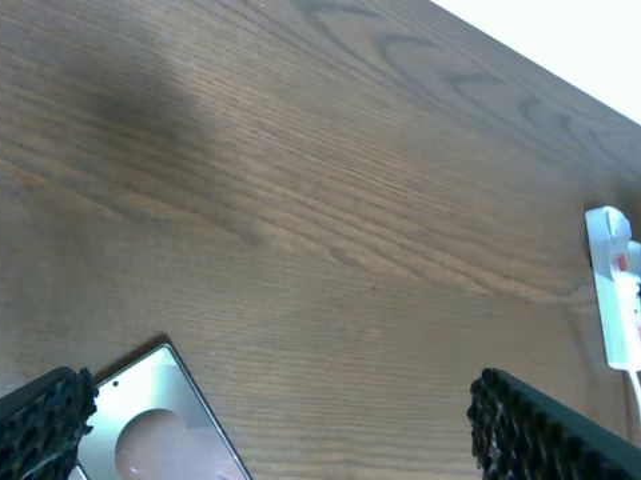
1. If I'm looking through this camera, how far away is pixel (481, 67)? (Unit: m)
approximately 0.56 m
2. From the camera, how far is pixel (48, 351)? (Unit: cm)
approximately 24 cm
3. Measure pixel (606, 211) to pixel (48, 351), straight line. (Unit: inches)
approximately 25 in
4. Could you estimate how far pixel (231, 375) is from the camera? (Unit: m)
approximately 0.30 m
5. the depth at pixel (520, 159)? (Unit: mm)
approximately 561 mm
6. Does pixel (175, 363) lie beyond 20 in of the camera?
no
